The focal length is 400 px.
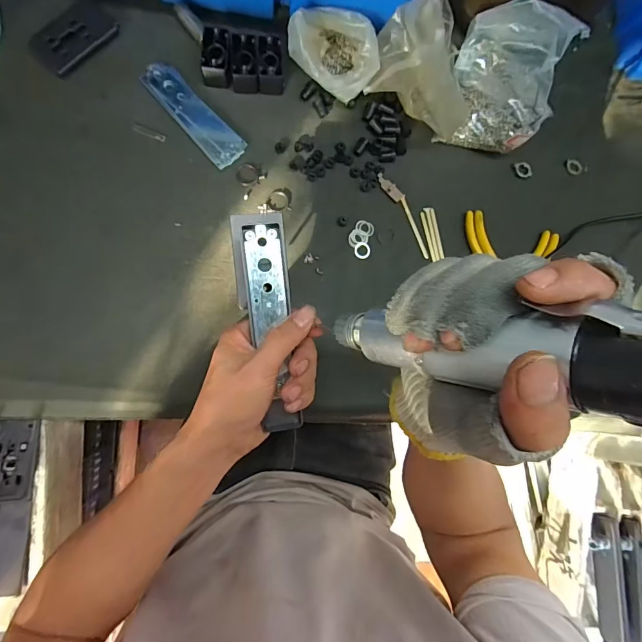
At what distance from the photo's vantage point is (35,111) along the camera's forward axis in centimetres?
43.3

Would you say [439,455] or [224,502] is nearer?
[439,455]

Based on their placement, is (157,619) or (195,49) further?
(195,49)

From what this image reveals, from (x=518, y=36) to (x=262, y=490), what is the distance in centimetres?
58.2

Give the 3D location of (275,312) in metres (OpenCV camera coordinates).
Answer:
(-0.037, -0.007, 0.323)

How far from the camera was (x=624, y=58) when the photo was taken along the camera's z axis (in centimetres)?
52.0

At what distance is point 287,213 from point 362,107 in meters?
0.162

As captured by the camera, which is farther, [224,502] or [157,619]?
[224,502]

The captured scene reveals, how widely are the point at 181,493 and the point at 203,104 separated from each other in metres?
0.415

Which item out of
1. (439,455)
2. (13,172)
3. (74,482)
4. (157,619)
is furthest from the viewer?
(74,482)

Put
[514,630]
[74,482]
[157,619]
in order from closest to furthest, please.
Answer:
[514,630] → [157,619] → [74,482]

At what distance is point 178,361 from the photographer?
427 millimetres

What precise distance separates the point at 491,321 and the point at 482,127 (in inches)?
15.65

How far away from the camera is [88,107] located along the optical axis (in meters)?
0.438

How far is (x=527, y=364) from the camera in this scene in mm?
143

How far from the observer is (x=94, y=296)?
42.3cm

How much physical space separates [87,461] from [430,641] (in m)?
0.657

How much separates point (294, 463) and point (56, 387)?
28.9 cm

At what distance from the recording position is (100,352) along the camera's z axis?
0.415 m

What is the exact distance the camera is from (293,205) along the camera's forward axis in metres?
0.459

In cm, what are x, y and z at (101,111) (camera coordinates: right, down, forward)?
(-24.5, -23.4, 44.1)

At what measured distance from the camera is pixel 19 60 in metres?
0.438

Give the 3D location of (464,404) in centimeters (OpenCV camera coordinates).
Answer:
(6.9, 4.0, 19.2)
